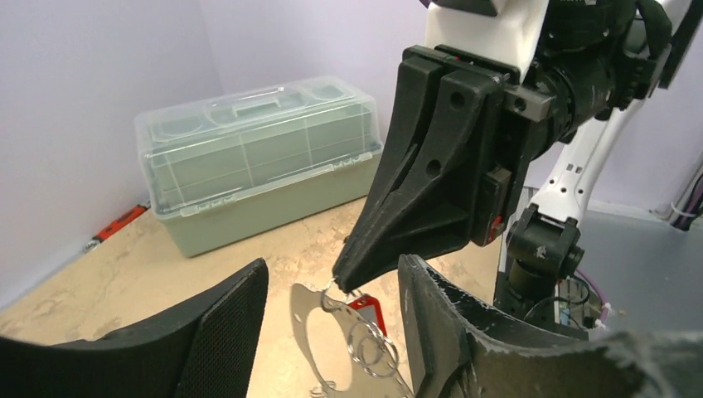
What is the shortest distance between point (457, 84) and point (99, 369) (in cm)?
14.9

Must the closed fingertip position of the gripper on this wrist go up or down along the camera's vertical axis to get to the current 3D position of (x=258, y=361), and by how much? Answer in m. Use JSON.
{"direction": "down", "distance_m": 0.188}

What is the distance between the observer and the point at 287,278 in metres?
0.588

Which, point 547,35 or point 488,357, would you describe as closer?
point 488,357

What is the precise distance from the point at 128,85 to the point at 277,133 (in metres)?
0.373

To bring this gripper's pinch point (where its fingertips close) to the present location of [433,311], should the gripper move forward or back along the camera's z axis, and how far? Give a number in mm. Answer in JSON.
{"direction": "back", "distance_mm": 50}

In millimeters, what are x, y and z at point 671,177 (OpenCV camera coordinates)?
(570, -44, 639)

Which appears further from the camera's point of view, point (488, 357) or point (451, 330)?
point (451, 330)

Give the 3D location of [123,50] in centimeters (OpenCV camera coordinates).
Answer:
(-45.8, -29.7, 68.9)

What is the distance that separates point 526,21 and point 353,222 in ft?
1.865

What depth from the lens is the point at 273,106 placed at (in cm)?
63.9

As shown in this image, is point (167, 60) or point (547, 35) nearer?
point (547, 35)

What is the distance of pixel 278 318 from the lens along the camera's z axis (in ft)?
1.724

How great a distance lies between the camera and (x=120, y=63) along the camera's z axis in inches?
27.15

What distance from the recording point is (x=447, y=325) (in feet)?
0.283

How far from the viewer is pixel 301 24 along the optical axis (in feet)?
2.467

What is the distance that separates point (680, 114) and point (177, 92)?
98.4cm

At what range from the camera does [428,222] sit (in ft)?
0.634

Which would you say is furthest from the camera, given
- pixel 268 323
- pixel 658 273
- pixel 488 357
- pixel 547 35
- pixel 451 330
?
pixel 658 273

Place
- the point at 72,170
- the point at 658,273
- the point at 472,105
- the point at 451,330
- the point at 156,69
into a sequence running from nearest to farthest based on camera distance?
the point at 451,330
the point at 472,105
the point at 658,273
the point at 72,170
the point at 156,69

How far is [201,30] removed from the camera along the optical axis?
0.846 metres

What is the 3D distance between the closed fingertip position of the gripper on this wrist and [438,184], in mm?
71

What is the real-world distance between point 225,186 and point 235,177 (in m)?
0.021

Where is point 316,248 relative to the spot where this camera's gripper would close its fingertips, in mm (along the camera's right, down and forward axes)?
(-66, 59, 497)

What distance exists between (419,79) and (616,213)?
710 mm

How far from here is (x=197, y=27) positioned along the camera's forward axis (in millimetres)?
838

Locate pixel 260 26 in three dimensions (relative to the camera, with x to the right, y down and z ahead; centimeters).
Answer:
(-21.6, -39.2, 79.3)
